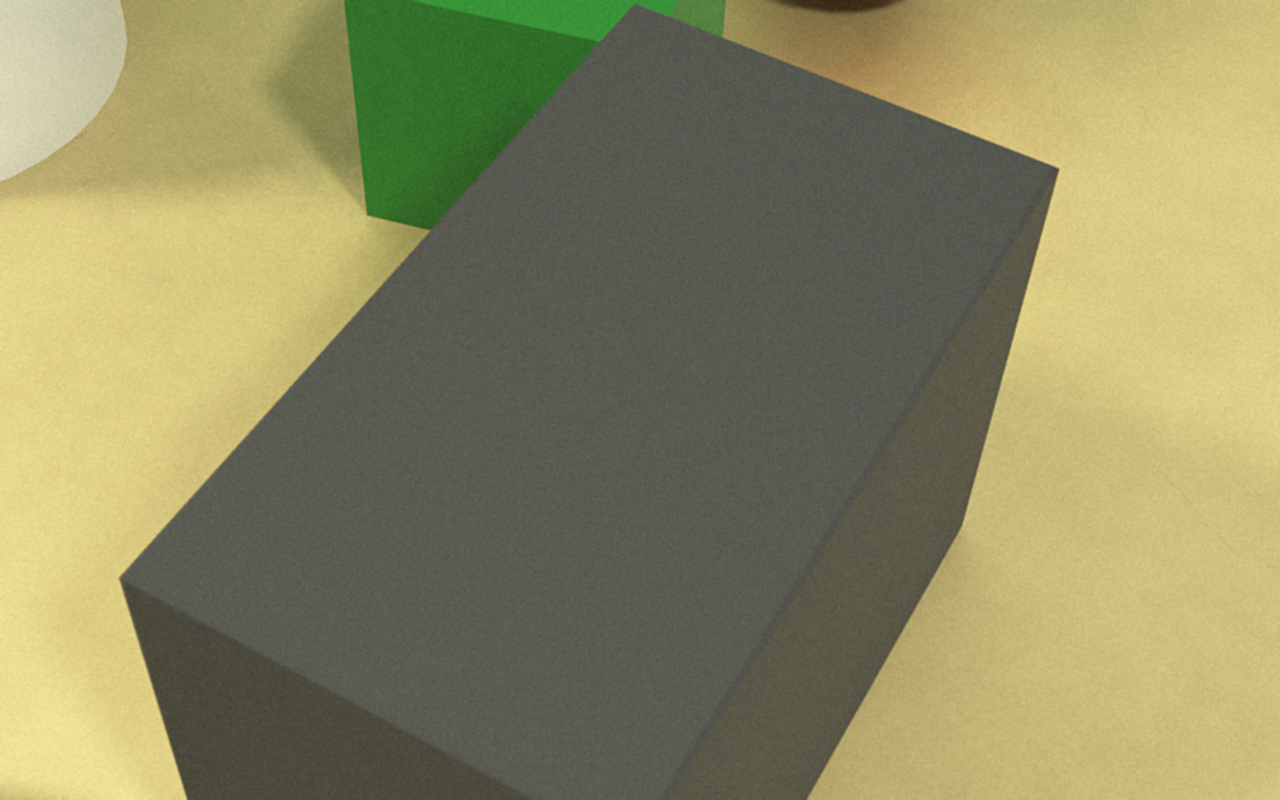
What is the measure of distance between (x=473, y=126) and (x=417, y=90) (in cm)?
1.2

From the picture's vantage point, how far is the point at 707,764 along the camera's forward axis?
0.22 meters

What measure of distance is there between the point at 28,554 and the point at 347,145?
0.11 meters

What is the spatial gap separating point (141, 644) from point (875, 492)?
0.09 m

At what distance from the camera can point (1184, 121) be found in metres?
0.40

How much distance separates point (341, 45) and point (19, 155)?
2.79 inches

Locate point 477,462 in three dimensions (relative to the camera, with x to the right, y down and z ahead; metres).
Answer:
(-0.019, 0.007, 0.233)

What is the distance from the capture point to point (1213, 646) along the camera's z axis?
0.32 m

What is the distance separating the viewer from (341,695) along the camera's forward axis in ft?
0.70

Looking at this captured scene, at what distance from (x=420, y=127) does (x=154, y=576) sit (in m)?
0.15

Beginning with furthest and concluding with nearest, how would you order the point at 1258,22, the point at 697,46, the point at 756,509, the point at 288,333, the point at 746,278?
the point at 1258,22, the point at 288,333, the point at 697,46, the point at 746,278, the point at 756,509

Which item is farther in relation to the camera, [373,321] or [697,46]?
[697,46]

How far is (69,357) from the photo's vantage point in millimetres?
354

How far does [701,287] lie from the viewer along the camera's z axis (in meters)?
0.25

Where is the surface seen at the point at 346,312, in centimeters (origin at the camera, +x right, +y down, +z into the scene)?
(-5.5, -1.6, 36.3)

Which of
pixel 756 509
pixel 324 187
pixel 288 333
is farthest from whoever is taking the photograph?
pixel 324 187

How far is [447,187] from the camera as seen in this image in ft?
1.20

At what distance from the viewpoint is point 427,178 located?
0.37m

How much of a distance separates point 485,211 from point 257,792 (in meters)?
0.08

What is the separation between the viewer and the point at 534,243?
25.7 cm

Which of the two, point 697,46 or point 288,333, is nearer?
point 697,46

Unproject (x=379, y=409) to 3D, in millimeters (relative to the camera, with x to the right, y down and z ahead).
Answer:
(-32, 1, 238)
